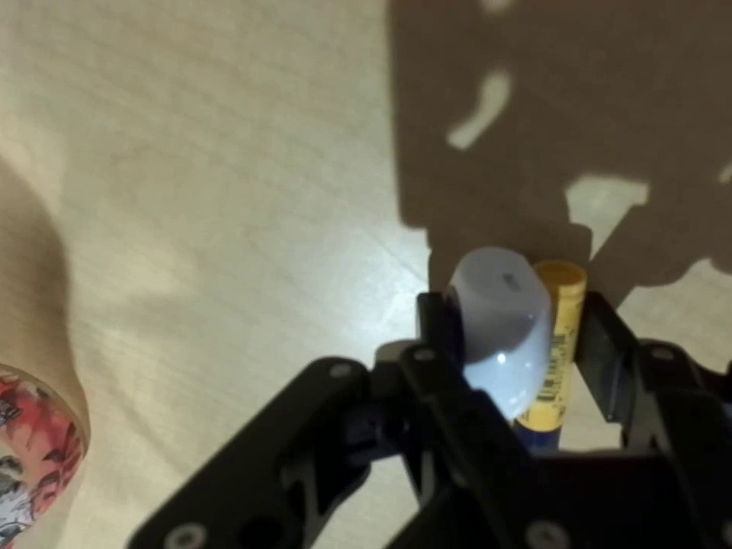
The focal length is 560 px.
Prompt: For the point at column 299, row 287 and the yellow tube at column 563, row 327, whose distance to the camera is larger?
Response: The point at column 299, row 287.

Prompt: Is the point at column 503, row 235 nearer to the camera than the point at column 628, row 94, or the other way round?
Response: The point at column 628, row 94.

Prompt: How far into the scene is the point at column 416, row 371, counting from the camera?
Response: 11.9 centimeters.

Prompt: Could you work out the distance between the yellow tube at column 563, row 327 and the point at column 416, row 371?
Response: 5.6 centimeters.

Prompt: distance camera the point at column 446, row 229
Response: 16.6 centimeters.

